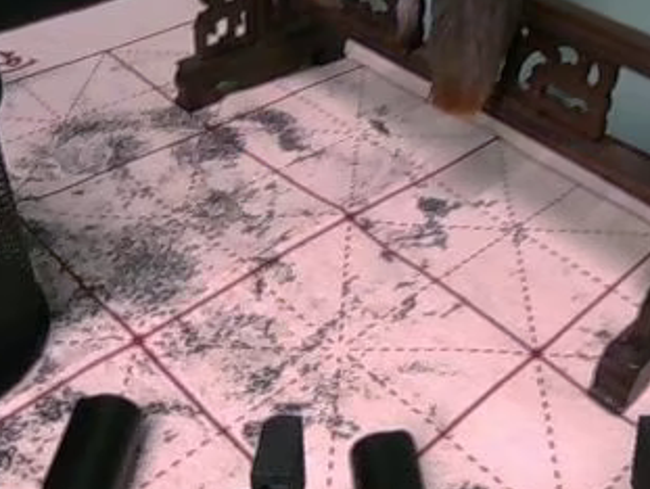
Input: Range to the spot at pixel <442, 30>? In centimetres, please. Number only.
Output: 28.6
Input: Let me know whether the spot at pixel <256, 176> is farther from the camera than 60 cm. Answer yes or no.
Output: No.
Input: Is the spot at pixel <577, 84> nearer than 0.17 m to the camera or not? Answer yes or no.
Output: No.
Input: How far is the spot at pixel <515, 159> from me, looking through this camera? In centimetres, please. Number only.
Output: 38.4
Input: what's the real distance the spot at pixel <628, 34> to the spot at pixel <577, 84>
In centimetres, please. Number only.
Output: 3.1
